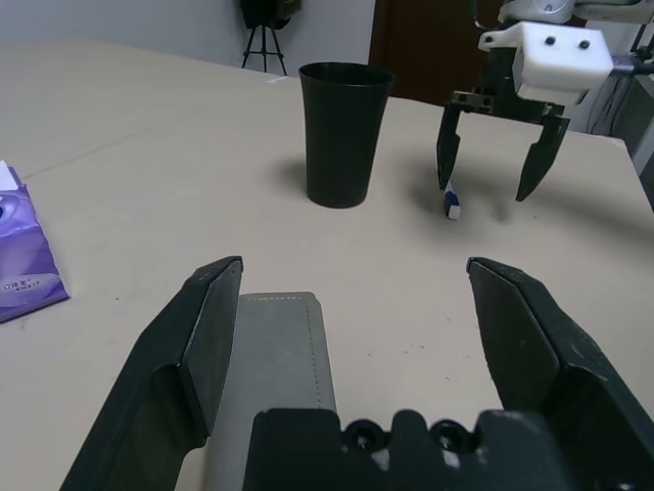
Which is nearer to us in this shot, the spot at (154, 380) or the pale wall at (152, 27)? spot at (154, 380)
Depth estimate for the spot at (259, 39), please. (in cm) 224.0
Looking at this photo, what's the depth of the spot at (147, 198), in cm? 37.3
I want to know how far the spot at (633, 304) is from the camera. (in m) 0.292
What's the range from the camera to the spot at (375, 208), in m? 0.385
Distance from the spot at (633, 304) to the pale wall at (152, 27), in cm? 178.1
